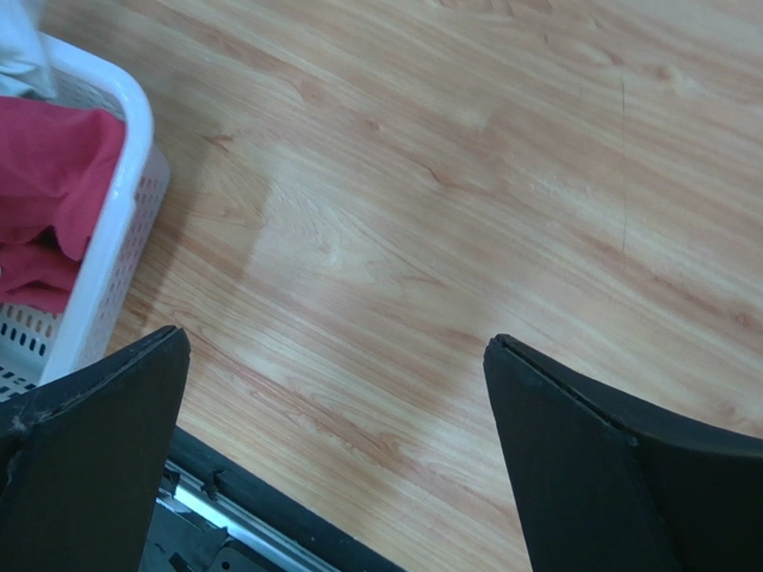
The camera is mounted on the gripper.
| jaw tips to the basket seen at (28, 346) forward along the gripper's axis | 13 cm |
| the basket seen at (28, 346) left/right of gripper | left |
| the cloth seen at (2, 163) offset from the gripper tips along pointing direction | 13 cm |
